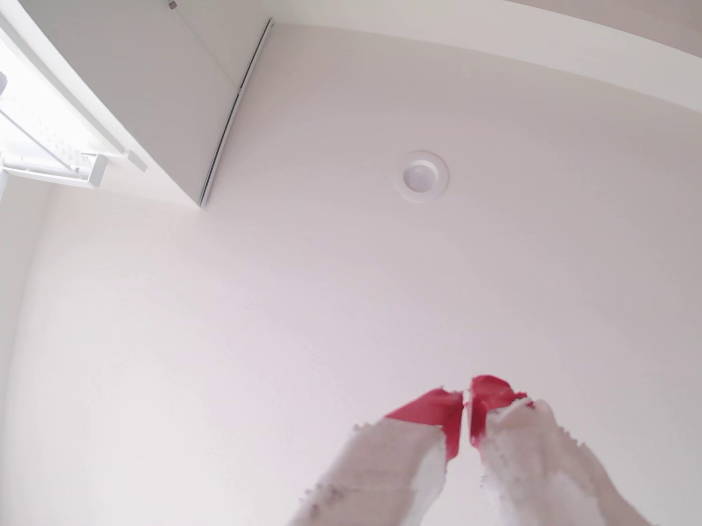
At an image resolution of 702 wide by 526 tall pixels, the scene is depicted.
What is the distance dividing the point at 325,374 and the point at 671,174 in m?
0.678

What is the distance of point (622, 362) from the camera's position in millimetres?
857

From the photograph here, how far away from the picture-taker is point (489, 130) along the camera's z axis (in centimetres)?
97.6

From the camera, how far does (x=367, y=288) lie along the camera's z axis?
3.109ft

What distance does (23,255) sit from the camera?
110.2 centimetres

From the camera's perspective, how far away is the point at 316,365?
36.80 inches

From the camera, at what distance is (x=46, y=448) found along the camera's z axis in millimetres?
989

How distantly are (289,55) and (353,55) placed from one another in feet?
0.401

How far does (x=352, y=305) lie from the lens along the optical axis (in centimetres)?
94.6

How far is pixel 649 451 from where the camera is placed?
81.7 centimetres

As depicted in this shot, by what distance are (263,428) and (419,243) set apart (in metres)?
0.389

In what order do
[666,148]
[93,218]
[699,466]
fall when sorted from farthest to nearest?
[93,218]
[666,148]
[699,466]

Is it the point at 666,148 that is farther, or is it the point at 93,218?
the point at 93,218

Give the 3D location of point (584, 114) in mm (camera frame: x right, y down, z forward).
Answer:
(400, -264, 959)

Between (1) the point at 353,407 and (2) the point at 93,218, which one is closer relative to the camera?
(1) the point at 353,407

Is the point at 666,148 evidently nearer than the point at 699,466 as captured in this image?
No

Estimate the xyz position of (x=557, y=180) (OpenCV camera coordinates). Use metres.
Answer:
(0.337, -0.138, 0.939)

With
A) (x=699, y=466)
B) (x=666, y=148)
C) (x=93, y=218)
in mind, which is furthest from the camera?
(x=93, y=218)

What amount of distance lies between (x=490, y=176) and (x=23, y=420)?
103.7 cm

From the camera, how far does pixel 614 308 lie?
87.9 cm

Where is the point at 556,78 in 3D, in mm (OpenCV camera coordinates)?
(360, -335, 981)

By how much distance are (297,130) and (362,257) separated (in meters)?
0.262

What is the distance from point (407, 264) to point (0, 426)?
959mm
